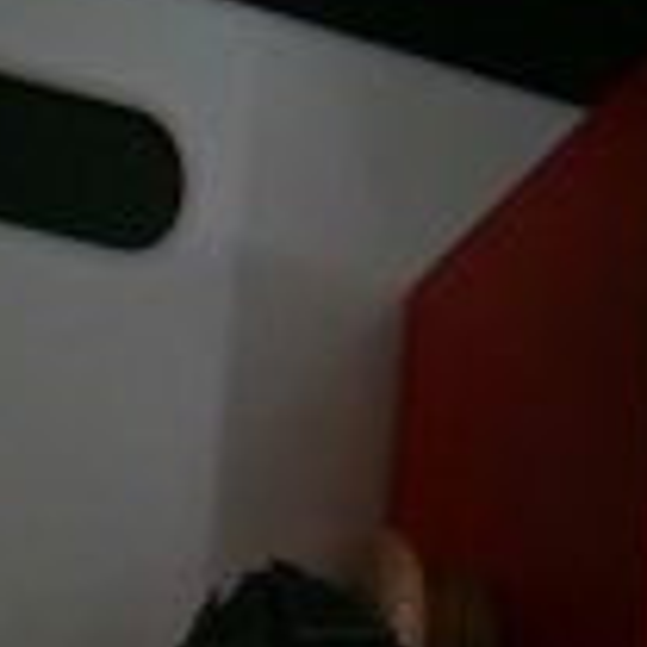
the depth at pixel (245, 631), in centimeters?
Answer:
I'd say 11.5 cm.
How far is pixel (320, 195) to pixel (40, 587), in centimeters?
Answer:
They're about 8.6 cm apart.
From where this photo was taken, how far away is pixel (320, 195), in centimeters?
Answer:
Pixel (320, 195) sits about 21.6 cm away.
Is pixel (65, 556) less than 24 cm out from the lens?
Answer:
Yep
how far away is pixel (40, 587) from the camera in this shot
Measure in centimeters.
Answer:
Roughly 18.2 cm from the viewpoint.
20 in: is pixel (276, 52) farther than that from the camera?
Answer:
Nope
